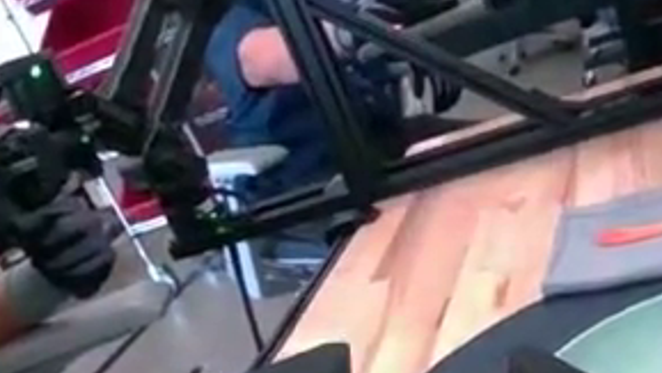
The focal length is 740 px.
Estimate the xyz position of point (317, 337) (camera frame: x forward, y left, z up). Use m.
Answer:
(0.549, 0.010, -0.113)

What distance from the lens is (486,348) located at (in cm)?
43.1

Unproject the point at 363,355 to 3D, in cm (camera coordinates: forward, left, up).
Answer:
(49.2, -2.2, -11.4)

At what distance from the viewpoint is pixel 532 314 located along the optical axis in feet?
1.460

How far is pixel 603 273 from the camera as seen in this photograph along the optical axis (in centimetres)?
45.2

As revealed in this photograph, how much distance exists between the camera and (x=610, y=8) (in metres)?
0.716

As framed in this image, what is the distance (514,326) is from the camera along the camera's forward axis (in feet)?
1.450

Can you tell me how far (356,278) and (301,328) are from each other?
0.246 ft

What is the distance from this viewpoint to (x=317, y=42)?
2.592 feet

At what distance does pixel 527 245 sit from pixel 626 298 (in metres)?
0.131

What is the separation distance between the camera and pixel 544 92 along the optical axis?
773 mm

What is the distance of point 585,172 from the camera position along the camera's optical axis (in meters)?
0.648

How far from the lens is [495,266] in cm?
53.6

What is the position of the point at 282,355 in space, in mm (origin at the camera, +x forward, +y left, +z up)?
(548, 35, -127)
